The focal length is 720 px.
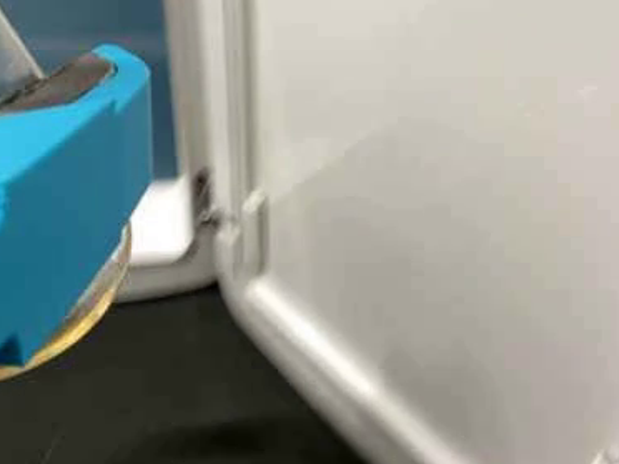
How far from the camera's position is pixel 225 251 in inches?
14.51

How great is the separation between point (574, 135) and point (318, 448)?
192mm

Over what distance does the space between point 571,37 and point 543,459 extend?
12.7 cm

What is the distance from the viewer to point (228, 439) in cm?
32.2

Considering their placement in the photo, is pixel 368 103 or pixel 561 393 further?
pixel 368 103

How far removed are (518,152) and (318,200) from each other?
106 mm

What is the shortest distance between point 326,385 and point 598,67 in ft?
0.63

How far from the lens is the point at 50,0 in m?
0.50

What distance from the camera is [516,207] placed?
0.670 feet

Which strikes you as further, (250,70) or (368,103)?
(250,70)

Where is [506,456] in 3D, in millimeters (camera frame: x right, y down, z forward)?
(64, 73, 240)

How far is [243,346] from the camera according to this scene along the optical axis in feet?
1.23

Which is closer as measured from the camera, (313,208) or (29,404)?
(313,208)

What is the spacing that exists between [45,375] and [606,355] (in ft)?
0.86

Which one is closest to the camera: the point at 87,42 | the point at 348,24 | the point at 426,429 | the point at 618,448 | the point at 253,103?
the point at 618,448

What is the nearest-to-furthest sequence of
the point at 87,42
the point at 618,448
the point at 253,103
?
the point at 618,448 → the point at 253,103 → the point at 87,42

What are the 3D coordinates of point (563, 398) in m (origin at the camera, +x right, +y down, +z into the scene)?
(0.072, 0.047, 0.212)

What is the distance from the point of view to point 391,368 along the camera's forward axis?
0.28 meters

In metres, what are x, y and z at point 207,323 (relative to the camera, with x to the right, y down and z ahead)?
(-0.055, 0.049, 0.388)

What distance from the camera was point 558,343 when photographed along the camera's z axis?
0.21 meters

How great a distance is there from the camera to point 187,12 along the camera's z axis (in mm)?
323

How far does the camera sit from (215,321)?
1.278ft

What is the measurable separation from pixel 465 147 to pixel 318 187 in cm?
8.4
